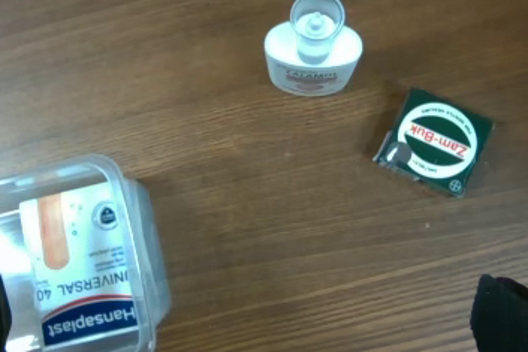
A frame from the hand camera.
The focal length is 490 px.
Operator: I'm curious how wide the dark green square Zam-Buk packet at (434,141) is.
Robot: 6.2 centimeters
